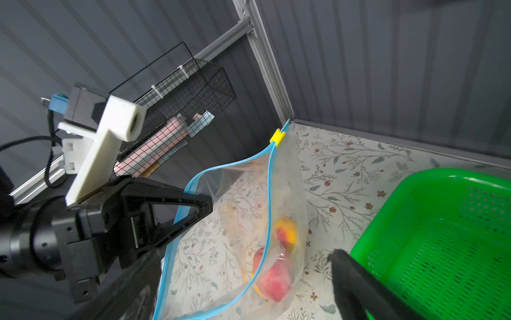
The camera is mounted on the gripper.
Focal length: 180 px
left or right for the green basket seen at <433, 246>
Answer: right
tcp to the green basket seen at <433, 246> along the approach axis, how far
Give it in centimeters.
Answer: 15.2
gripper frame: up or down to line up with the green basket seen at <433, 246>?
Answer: down
